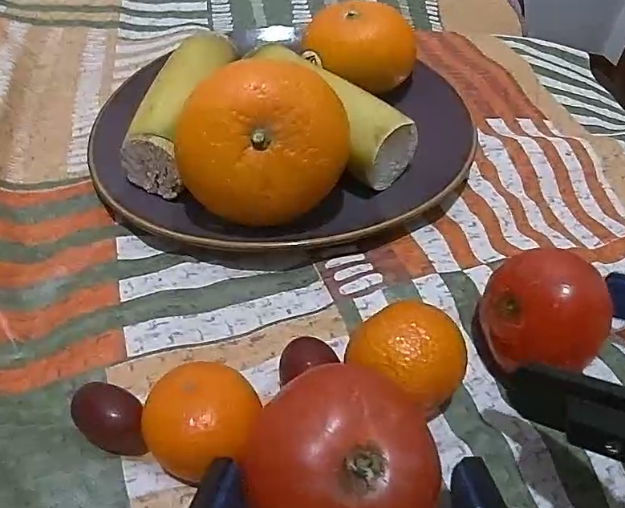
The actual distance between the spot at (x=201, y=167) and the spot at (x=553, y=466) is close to 16 centimetres.
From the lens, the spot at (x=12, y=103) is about 24 centimetres away.
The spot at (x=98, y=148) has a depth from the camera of 22 centimetres.
